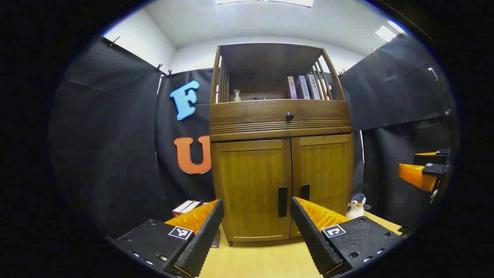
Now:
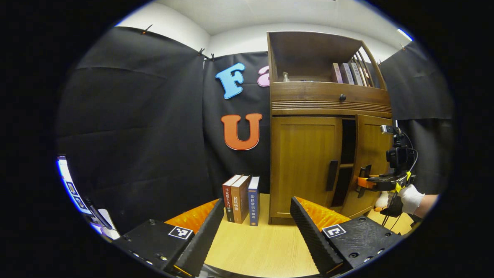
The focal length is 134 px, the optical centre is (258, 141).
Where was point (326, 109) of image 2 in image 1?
[270, 131]
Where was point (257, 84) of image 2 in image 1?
[209, 103]
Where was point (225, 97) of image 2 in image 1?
[178, 118]
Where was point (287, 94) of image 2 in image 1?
[227, 116]
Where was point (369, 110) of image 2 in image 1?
[323, 127]
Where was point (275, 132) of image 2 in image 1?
[216, 160]
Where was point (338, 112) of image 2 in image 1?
[285, 133]
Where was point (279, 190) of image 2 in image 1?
[229, 217]
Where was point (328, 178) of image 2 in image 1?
[280, 205]
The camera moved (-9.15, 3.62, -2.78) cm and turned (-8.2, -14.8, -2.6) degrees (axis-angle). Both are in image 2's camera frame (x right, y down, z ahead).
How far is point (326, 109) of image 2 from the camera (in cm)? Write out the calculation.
Same point in image 1: (270, 131)
Lens distortion: too large to triangulate
Depth ~ 42.3 cm
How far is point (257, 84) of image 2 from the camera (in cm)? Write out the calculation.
Same point in image 1: (209, 103)
Lens distortion: too large to triangulate
Depth ~ 89.8 cm
